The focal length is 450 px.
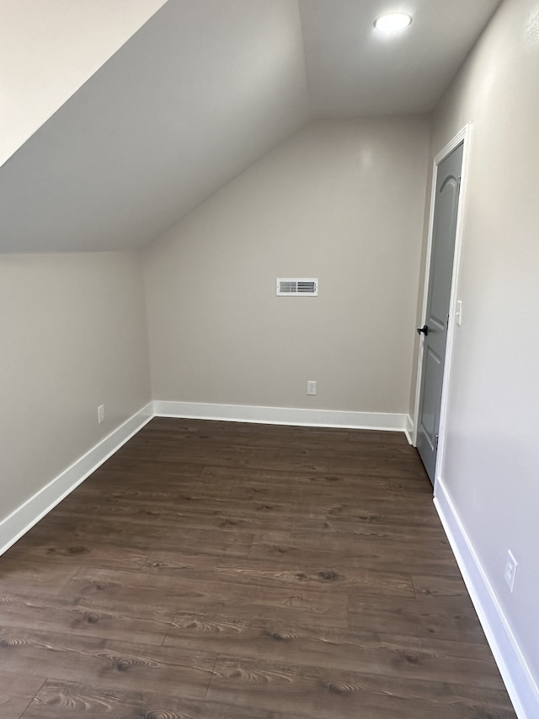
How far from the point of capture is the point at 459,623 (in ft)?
5.96

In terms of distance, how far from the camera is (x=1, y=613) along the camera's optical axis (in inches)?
74.0

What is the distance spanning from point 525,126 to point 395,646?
199 centimetres

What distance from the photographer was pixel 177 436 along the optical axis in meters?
3.65

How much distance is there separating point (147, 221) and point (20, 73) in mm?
1664

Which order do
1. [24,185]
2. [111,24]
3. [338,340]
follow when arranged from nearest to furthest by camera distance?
[111,24]
[24,185]
[338,340]

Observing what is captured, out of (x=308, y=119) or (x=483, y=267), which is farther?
(x=308, y=119)

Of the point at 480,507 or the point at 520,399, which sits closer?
the point at 520,399

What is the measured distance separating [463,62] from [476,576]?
8.39 ft

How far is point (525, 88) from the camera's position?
1.63 metres

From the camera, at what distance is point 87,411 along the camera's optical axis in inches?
118

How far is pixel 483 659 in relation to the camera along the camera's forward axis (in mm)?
1657

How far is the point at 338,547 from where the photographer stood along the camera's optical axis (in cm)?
229

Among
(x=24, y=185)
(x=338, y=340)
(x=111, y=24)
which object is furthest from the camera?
(x=338, y=340)

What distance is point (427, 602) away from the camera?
1.93 metres

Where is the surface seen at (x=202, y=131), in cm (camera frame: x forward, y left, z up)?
(244, 36, 124)

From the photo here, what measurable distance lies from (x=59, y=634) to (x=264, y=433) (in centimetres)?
213

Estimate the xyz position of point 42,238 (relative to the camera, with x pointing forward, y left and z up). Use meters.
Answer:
(2.33, 1.18, 0.63)

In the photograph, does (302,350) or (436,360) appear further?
(302,350)

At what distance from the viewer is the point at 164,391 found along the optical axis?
404 cm

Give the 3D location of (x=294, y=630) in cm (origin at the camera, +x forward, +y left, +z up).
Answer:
(180, -10, -108)

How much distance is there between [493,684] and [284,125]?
10.6 ft

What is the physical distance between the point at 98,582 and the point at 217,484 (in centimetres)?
99
